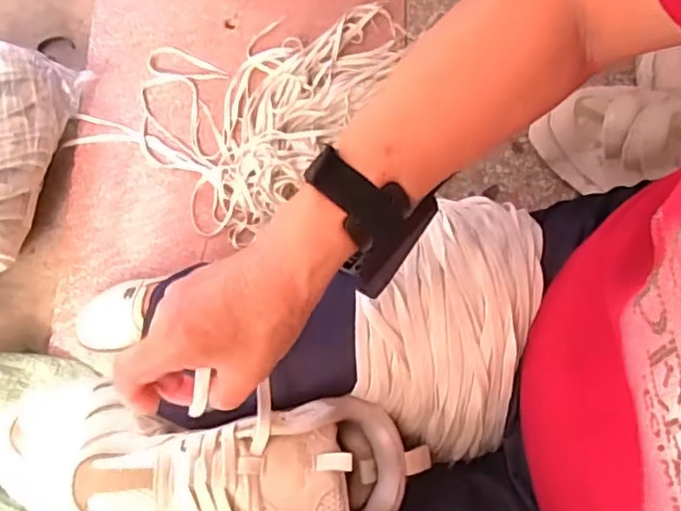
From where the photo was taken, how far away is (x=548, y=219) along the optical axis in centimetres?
45.6

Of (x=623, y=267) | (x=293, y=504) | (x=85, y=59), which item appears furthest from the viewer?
(x=85, y=59)

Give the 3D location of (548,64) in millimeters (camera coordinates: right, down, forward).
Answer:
(100, -92, 300)

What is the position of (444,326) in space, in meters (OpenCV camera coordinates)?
(0.067, 0.046, 0.405)

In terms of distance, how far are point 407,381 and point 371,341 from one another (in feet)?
0.117

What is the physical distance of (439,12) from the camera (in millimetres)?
1040

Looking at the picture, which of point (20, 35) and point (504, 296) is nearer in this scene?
point (504, 296)

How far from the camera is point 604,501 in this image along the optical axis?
29.2cm

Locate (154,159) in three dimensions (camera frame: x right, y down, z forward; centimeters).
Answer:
(-27.9, -14.4, 93.8)

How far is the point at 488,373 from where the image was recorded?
40.7 centimetres

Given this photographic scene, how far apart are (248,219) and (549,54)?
0.645 metres

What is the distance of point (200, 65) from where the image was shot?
988 mm

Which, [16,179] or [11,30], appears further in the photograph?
[11,30]

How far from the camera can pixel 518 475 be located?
0.429 meters

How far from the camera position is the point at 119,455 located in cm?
40.7

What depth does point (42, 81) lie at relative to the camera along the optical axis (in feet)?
2.891

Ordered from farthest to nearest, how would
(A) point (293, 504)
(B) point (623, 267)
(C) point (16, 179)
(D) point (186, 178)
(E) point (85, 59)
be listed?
(E) point (85, 59) → (D) point (186, 178) → (C) point (16, 179) → (A) point (293, 504) → (B) point (623, 267)

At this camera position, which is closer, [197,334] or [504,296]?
[197,334]

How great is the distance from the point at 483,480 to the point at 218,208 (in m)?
0.587

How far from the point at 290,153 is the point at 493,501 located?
1.886 ft

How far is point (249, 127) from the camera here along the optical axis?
3.112 feet

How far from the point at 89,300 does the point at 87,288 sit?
0.020 metres

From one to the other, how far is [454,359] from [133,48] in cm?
80.7
